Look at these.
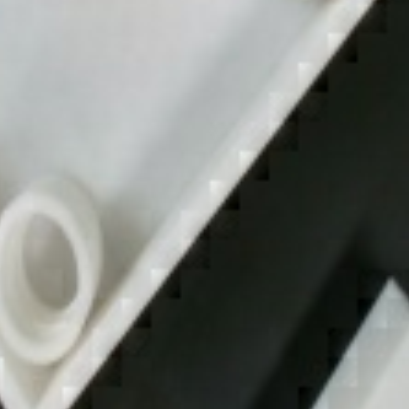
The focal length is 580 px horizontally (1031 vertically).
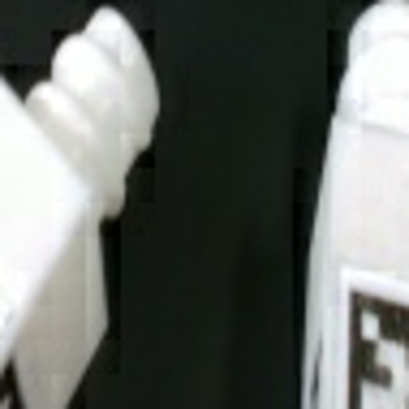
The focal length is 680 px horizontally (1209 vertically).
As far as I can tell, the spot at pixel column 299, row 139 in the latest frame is 16.7 cm from the camera.
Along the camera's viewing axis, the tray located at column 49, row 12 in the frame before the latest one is 21.3 cm out.
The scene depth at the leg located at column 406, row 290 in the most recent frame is 11.6 cm.
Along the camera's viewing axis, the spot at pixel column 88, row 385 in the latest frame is 14.3 cm out.
